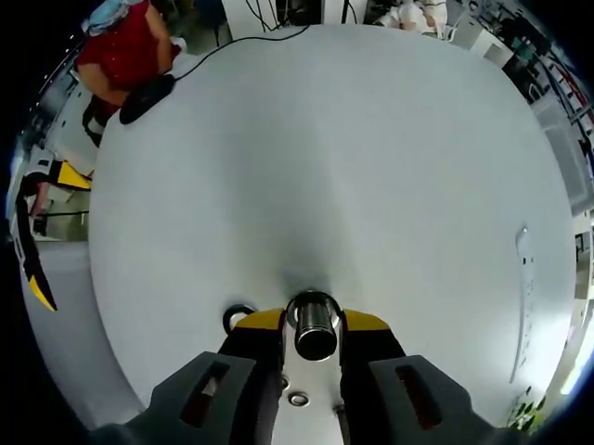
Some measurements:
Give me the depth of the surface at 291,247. 14.9 cm
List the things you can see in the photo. Gripper fingers, metal cylinder, small rings, black cable, white table, people
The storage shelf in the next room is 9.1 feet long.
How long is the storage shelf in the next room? The storage shelf in the next room is 9.1 feet long.
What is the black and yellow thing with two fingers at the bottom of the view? It is a gripper.
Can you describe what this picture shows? A gripper with black and yellow fingers is at a shiny metal cylindrical part over a pale tabletop, with a few small ring-shaped parts nearby and people in the background.
